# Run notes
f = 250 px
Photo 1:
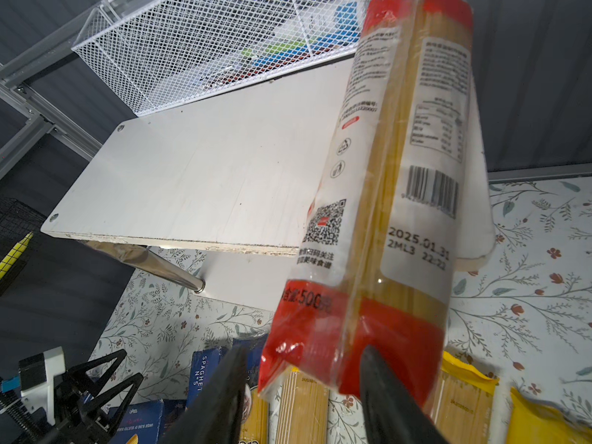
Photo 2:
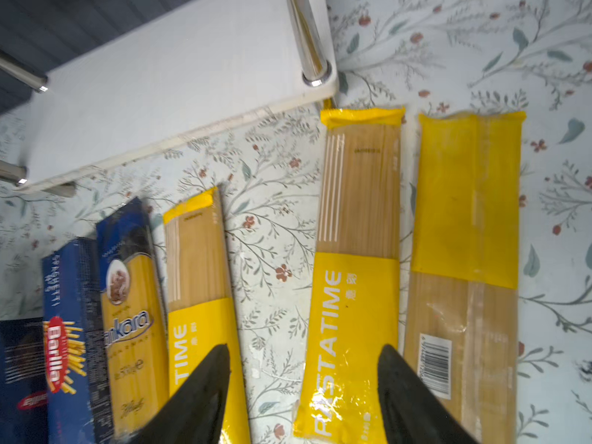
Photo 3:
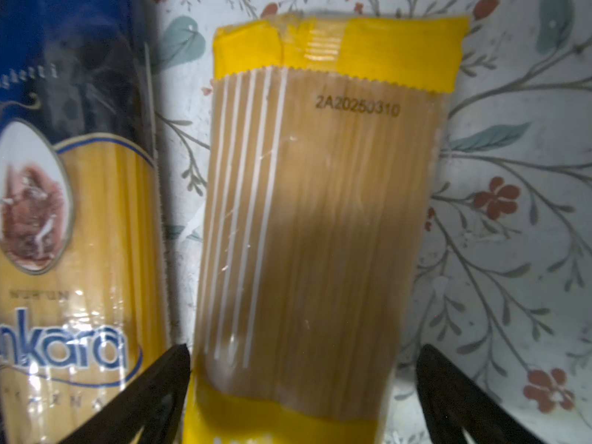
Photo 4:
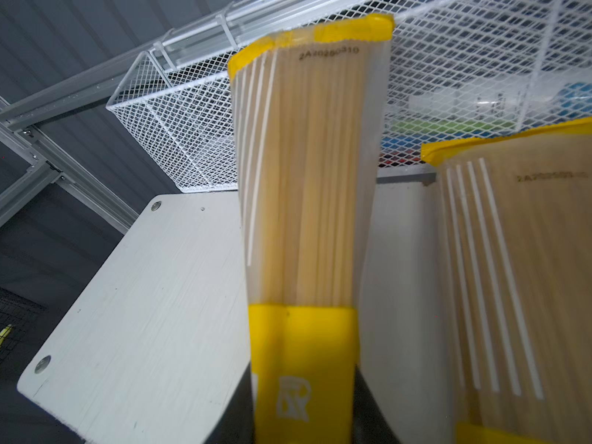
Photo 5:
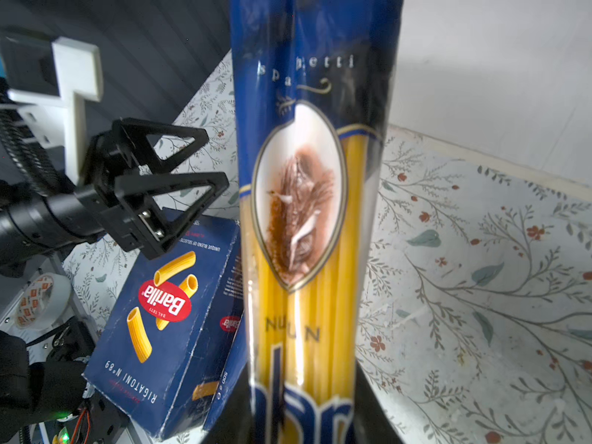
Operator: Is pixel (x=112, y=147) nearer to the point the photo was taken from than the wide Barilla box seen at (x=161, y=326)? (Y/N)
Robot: Y
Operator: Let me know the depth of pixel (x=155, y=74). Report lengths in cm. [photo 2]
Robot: Roughly 33.3 cm
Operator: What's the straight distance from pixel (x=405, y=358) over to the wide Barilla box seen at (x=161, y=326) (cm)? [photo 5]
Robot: Roughly 24.9 cm
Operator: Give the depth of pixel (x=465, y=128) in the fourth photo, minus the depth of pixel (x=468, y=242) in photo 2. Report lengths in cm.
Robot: -4.0 cm
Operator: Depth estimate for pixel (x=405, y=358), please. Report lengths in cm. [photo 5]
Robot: Roughly 23.5 cm
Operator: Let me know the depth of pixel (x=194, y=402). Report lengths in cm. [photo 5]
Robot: Roughly 24.2 cm
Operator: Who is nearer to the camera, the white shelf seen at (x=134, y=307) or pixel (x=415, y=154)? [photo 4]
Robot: Pixel (x=415, y=154)
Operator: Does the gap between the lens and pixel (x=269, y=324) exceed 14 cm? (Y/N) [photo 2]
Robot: Y
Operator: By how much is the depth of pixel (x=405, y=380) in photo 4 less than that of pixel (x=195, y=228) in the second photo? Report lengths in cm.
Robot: 18.7 cm
